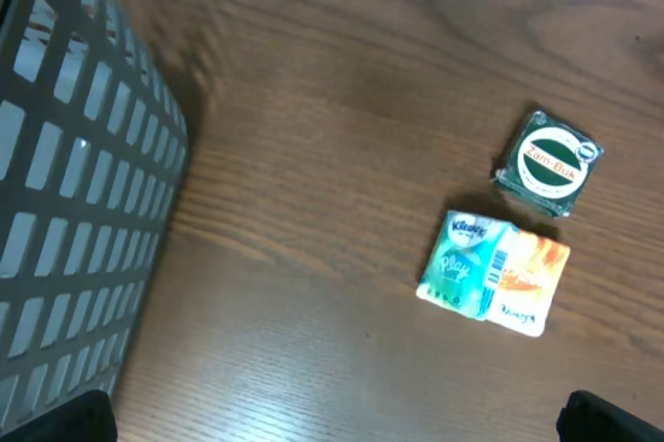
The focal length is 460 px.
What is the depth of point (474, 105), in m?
0.386
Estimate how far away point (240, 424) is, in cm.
37.8
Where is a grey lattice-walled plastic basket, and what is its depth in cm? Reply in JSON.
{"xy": [31, 128], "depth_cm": 16.9}
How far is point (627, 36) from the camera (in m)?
0.386
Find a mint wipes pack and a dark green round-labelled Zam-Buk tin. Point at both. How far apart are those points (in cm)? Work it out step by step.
Mint wipes pack: pixel (463, 274), depth ≈ 34.0 cm
Dark green round-labelled Zam-Buk tin: pixel (554, 155), depth ≈ 35.9 cm
Offset across the image ≈ 12.0 cm
Depth offset = 35.9 - 34.0 = 1.9 cm
Distance = sqrt(offset across the image^2 + depth offset^2) = sqrt(12.0^2 + 1.9^2) = 12.1 cm
